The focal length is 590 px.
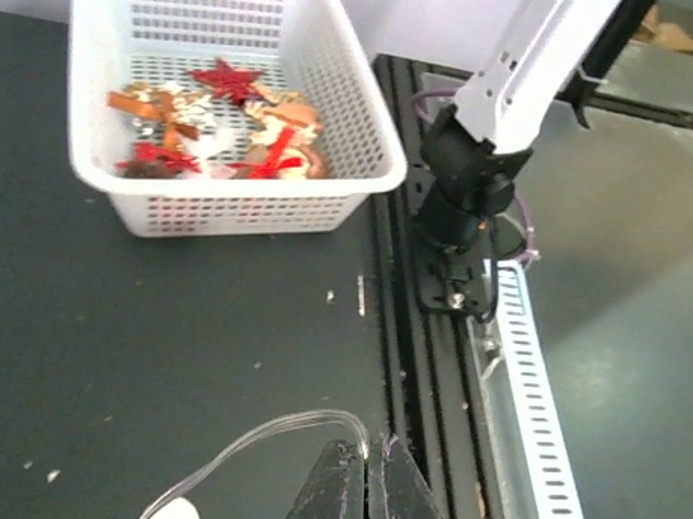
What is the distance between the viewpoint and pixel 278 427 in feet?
1.482

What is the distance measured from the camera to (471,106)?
47.8cm

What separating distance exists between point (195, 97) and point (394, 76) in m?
0.275

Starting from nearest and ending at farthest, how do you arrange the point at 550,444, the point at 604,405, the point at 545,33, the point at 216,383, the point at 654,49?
the point at 545,33 → the point at 216,383 → the point at 550,444 → the point at 604,405 → the point at 654,49

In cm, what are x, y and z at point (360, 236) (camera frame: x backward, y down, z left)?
(-59.3, -2.3, -1.4)

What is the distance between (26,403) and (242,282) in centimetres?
18.8

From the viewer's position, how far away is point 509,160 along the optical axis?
1.610 feet

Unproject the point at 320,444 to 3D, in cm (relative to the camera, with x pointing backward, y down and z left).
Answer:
(-45.2, 14.1, 2.0)

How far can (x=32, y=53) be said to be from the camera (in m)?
0.637

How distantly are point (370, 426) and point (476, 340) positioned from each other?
0.451 feet

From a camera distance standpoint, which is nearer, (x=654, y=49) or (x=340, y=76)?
(x=340, y=76)

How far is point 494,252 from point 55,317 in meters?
0.405

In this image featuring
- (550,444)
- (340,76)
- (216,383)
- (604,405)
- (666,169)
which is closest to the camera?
(216,383)

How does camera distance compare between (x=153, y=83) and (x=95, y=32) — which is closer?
(x=95, y=32)

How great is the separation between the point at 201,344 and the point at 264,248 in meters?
0.116

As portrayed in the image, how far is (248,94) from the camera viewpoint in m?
0.664

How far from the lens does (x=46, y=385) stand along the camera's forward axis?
43.0 cm

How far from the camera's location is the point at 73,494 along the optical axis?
391 millimetres

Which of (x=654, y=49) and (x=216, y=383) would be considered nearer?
(x=216, y=383)

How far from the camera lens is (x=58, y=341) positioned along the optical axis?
45.2 centimetres

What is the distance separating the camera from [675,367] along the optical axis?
0.584 metres

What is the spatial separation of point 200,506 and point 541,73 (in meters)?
0.392

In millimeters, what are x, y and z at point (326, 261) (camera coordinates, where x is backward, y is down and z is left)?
(-562, 2, 18)
